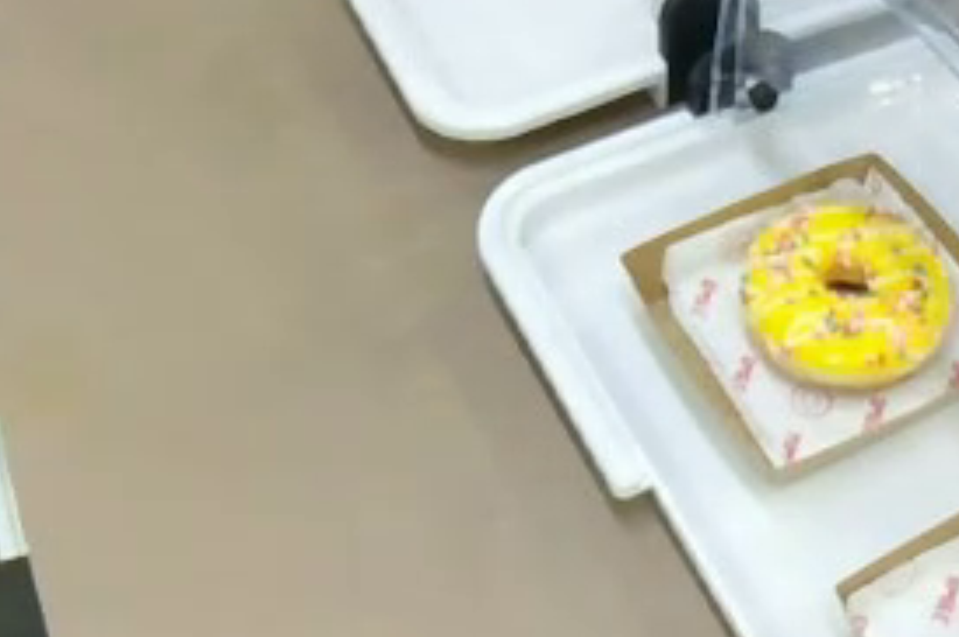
Q: Looking at the yellow donut at (845,288), how wide is it (millimetres)?
A: About 91 millimeters.
